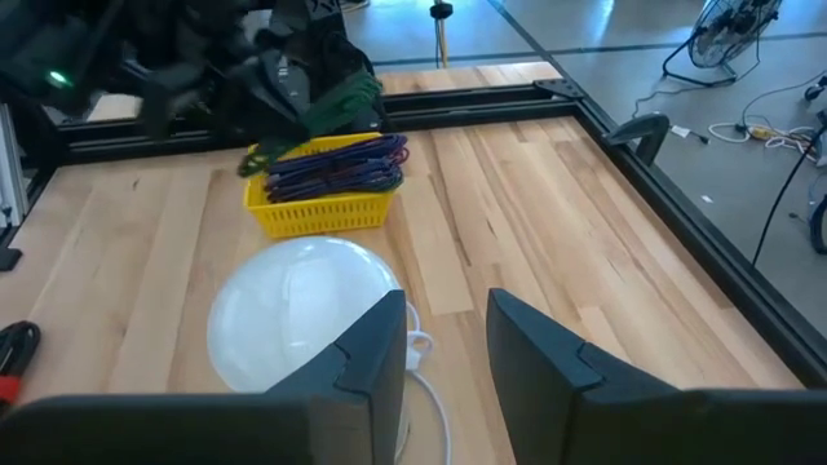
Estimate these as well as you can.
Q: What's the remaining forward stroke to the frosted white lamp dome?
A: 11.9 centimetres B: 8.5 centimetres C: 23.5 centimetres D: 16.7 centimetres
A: B
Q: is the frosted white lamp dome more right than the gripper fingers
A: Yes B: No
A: B
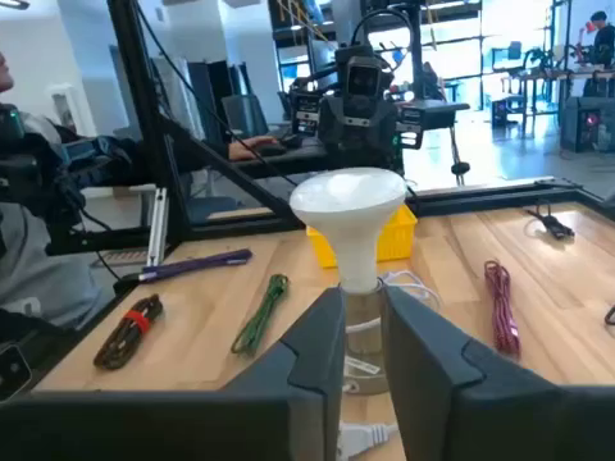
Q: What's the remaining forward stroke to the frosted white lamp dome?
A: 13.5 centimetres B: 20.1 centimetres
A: B
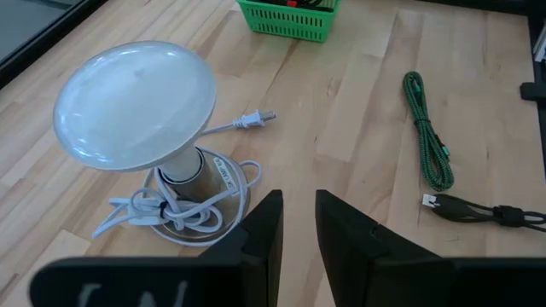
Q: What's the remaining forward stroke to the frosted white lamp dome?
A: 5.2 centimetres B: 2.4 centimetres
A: A
